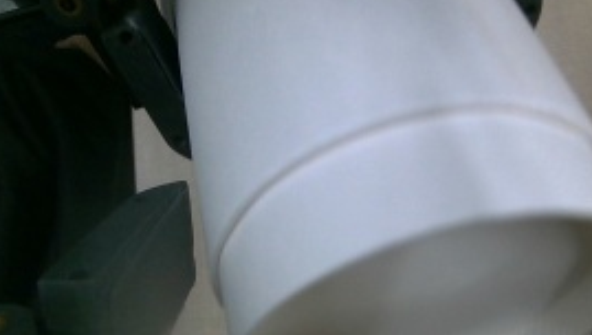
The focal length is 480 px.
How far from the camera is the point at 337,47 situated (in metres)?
0.072

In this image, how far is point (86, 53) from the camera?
1.114 ft

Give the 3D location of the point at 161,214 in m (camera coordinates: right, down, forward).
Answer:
(-0.022, 0.008, 0.079)

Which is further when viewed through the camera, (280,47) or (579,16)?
(579,16)

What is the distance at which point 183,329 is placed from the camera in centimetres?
17.0

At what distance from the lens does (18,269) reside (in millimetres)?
224

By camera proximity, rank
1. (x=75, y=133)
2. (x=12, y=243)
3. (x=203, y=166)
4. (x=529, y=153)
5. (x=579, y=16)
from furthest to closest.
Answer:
(x=75, y=133) > (x=12, y=243) > (x=579, y=16) > (x=203, y=166) > (x=529, y=153)

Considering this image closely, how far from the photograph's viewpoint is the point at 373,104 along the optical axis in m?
0.062

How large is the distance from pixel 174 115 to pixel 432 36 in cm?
6.3

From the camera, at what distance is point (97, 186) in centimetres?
25.2

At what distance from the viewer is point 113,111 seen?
293 millimetres

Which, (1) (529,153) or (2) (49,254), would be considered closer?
(1) (529,153)

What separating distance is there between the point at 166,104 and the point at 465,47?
67 millimetres

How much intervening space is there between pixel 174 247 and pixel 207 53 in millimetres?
32

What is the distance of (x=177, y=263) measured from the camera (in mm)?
83

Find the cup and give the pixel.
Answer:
[403,188]

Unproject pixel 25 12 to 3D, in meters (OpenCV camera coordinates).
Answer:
(-0.219, -0.126, 0.406)
